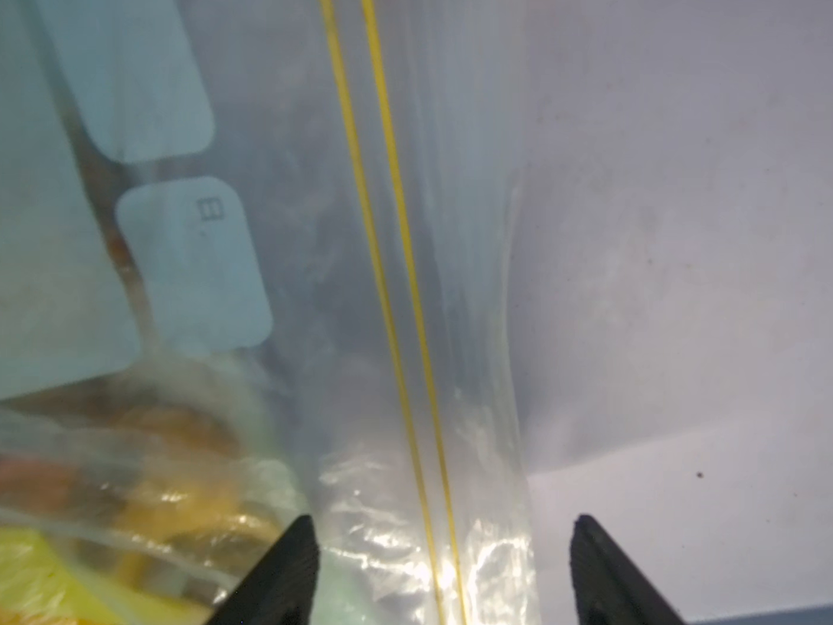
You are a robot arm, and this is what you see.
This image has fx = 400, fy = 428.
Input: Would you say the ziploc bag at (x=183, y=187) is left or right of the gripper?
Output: left
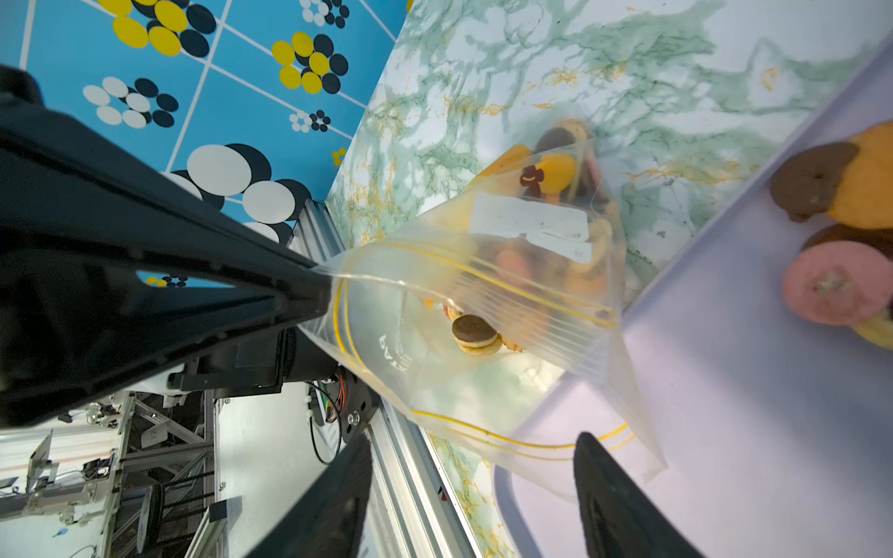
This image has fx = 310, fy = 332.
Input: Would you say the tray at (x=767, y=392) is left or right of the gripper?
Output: right
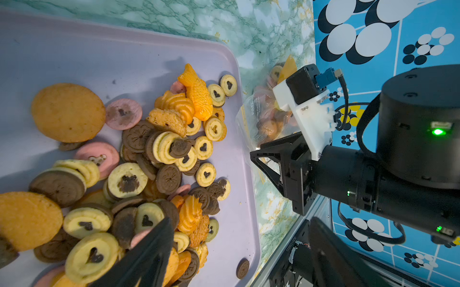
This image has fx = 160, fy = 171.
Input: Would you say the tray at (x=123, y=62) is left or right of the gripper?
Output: left
